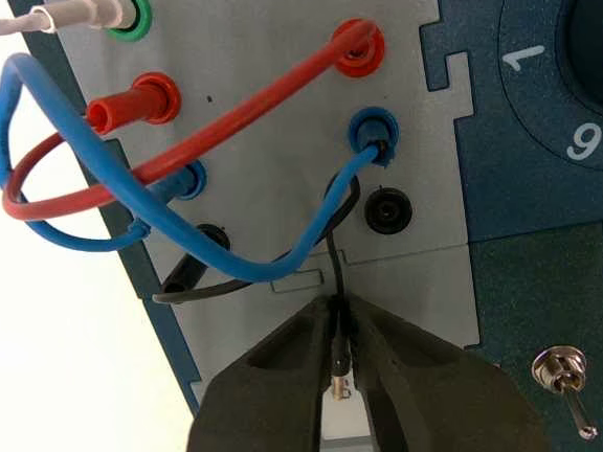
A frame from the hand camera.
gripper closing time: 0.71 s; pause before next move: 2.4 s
[request] Would the white plug at (90, 12) be farther from the viewpoint than the spot at pixel (447, 402)?
[reply] yes
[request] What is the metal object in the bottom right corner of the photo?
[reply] A toggle switch
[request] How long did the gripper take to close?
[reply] 0.71 s
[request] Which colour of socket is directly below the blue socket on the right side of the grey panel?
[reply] A black socket
[request] What distance is the spot at pixel (165, 129) from the camera at?
[reply] ~130 millimeters
[request] Camera distance of the toggle switch at (563, 371)?
[reply] ~139 millimeters
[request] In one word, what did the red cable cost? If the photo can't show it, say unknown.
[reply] Unknown
